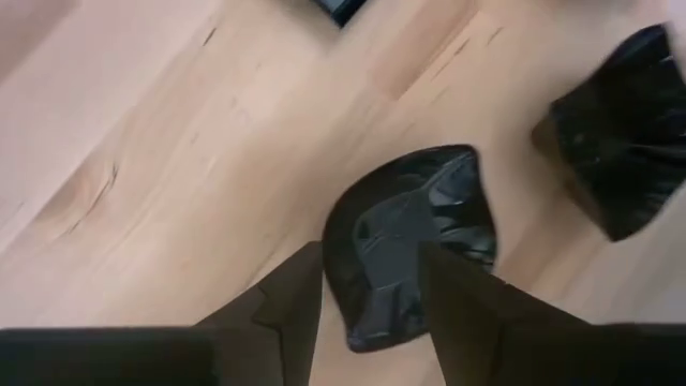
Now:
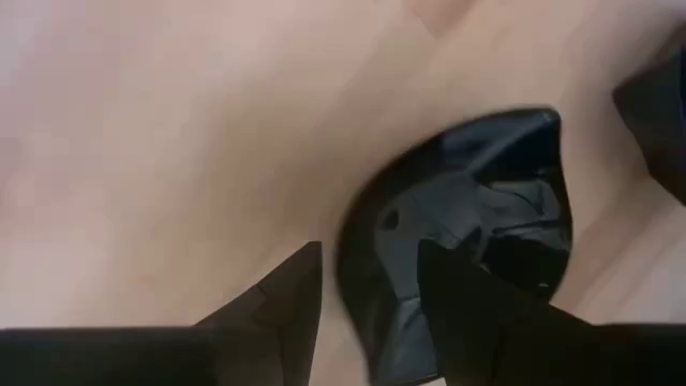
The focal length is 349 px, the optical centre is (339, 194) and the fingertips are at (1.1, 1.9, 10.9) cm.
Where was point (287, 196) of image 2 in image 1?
[288, 207]
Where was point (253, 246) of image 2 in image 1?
[263, 243]
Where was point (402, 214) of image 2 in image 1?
[371, 224]
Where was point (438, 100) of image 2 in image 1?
[396, 139]
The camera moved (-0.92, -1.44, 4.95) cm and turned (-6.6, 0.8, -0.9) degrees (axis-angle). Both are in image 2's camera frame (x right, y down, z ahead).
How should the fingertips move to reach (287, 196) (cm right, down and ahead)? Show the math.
In image 1: (288, 207)
Lens distortion: small
With the camera's turn undone = (288, 207) rotated by (6.6, -0.8, 0.9) degrees = (283, 166)
Disparity in y = 166 - 196 = -30 px
Pixels from centre = 166 - 194 = -28 px
Depth = (focal length * move down - pixels from centre * move ahead) / disparity = (349 * (-1.44) - (-28) * 4.95) / (-30) = (-502.56 - (-138.6)) / (-30) = -363.96 / (-30) = 12.1 cm
Right of the camera = (x - centre x) * depth / focal length = (287 - 339) * 12.1 / 349 = -1.8 cm
Down from the camera = (y - centre y) * depth / focal length = (196 - 194) * 12.1 / 349 = 0.1 cm
From the fingertips = (right, down, depth) - fingertips = (-1.8, 0.1, 12.1) - (1.1, 1.9, 10.9) = (-2.9, -1.8, 1.2) cm
Is that point where the fingertips would close? no
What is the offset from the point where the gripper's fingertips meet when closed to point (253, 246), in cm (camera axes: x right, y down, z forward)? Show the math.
In image 1: (263, 243)
Lens distortion: small
With the camera's turn undone = (263, 243) rotated by (6.6, -0.8, 0.9) degrees = (258, 201)
Disparity in y = 201 - 246 = -45 px
Pixels from centre = 201 - 194 = 7 px
Depth = (focal length * move down - pixels from centre * move ahead) / disparity = (349 * (-1.44) - 7 * 4.95) / (-45) = (-502.56 - 34.65) / (-45) = -537.21 / (-45) = 11.9 cm
Right of the camera = (x - centre x) * depth / focal length = (253 - 339) * 11.9 / 349 = -2.9 cm
Down from the camera = (y - centre y) * depth / focal length = (246 - 194) * 11.9 / 349 = 1.8 cm
From the fingertips = (right, down, depth) - fingertips = (-2.9, 1.8, 11.9) - (1.1, 1.9, 10.9) = (-4.0, -0.1, 1.0) cm
Is that point where the fingertips would close? maybe
